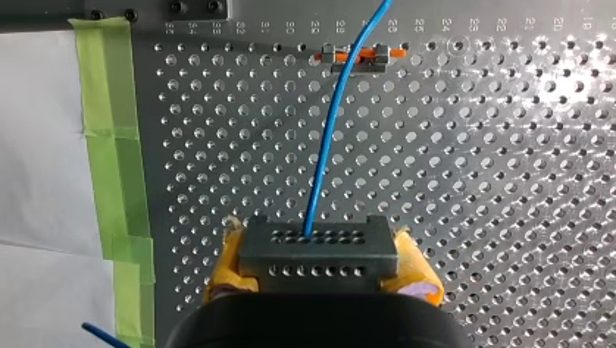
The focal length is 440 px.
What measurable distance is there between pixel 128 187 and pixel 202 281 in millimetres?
110

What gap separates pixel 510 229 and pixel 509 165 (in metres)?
0.06

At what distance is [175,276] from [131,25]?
0.741 ft

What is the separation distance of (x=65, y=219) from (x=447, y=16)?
0.38 m

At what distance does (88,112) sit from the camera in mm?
394

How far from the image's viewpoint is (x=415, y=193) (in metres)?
0.37

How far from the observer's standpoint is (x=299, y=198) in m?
0.39

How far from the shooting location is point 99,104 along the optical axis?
391 mm

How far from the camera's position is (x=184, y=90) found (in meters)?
0.38

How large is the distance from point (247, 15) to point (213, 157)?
121mm

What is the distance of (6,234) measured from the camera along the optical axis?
1.435ft

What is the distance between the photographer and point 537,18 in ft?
1.08

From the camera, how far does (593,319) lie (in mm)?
375

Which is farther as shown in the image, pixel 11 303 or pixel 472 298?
pixel 11 303

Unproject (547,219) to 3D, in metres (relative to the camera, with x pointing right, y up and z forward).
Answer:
(0.196, -0.037, 0.361)

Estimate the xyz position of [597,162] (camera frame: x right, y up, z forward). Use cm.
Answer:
(22.6, 0.9, 34.6)

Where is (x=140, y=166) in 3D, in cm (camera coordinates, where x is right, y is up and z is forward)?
(-15.0, 0.6, 39.9)

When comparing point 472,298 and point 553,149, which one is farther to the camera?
point 472,298

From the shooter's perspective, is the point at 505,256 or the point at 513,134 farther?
the point at 505,256

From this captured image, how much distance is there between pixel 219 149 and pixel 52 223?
186 millimetres

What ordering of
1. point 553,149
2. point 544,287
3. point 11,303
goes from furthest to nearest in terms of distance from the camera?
point 11,303
point 544,287
point 553,149

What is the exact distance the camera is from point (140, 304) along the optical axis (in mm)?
432

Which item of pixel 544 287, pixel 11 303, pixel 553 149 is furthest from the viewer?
pixel 11 303
